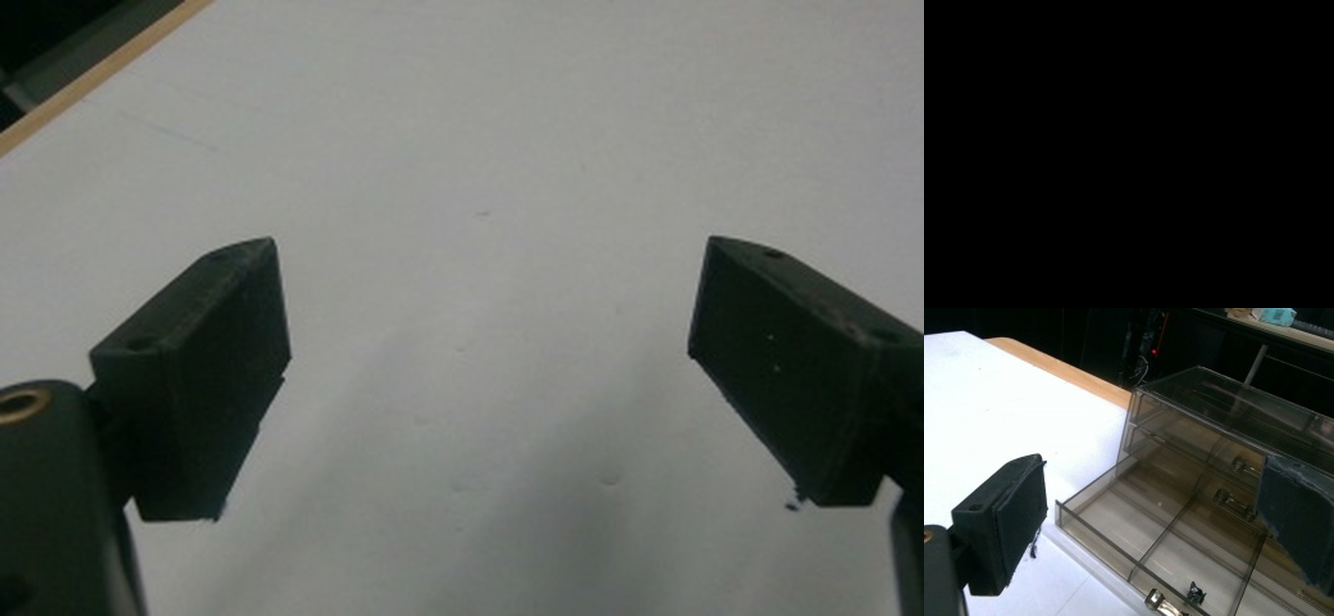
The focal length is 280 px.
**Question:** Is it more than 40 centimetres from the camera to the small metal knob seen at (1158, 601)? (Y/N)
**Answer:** N

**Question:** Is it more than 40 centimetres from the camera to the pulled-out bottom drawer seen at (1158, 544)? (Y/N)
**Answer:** N

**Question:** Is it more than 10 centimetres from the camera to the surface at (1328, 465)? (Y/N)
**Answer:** Y

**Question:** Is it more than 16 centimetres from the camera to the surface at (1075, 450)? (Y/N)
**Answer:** Y

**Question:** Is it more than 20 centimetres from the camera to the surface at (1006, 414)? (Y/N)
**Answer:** Y

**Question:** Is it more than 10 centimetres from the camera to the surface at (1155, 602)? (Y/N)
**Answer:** Y

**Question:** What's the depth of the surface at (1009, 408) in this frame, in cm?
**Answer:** 36.5 centimetres

